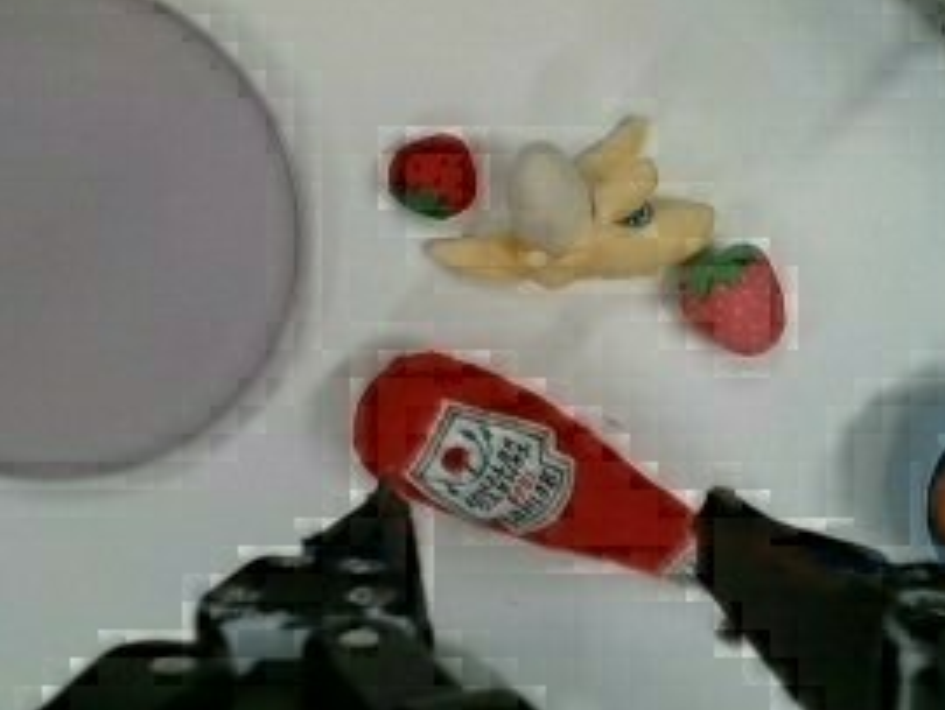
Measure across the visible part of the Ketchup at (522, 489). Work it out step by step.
Real span ≈ 6.6 cm
Endpoints: (505, 534), (556, 407)
Apparent span = √((556 − 505)² + (534 − 407)²) = 137 px
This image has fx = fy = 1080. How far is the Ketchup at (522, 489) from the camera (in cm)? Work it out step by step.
Distance from the camera = focal length × real span ÷ apparent span = 1080 × 6.6 ÷ 137 = 52.0 cm
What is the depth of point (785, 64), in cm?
55.6
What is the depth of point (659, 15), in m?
0.555
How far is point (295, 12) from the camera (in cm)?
54.8
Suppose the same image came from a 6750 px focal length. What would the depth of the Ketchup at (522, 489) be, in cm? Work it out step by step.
Distance from the camera = focal length × real span ÷ apparent span = 6750 × 6.6 ÷ 137 = 325.2 cm
